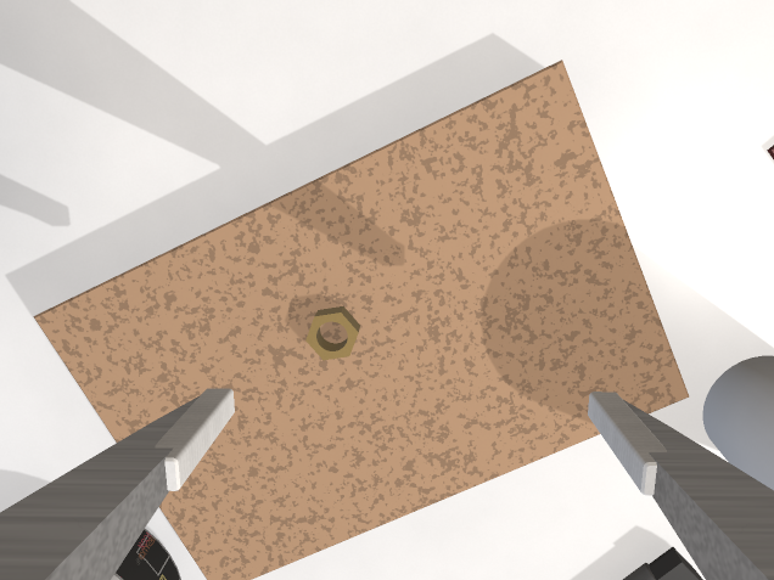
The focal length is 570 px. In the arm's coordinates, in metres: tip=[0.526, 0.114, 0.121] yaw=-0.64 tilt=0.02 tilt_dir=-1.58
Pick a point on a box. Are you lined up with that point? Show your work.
Box: pixel (442, 353)
Spot straight below the gripper: (409, 336)
Gap right in the image ≈ 0.012 m
Gap up in the image ≈ -0.006 m
Image right, in the arm's axes = (cos(yaw), sin(yaw)) = (cos(-0.64), sin(-0.64)) = (0.802, -0.597)
Image up, in the arm's axes = (-sin(yaw), cos(yaw)) = (0.597, 0.802)
Move = gap right × image right + gap up × image up = 0.012 × (0.802, -0.597) + (-0.006) × (0.597, 0.802) = (0.006, -0.012) m
New position = tip + move = (0.526, 0.114) + (0.006, -0.012) = (0.532, 0.102) m
Distance to move = √(0.006² + (-0.012)²) = 0.013 m
Lined up (within 0.02 m)? 0.013 < 0.02, so yes
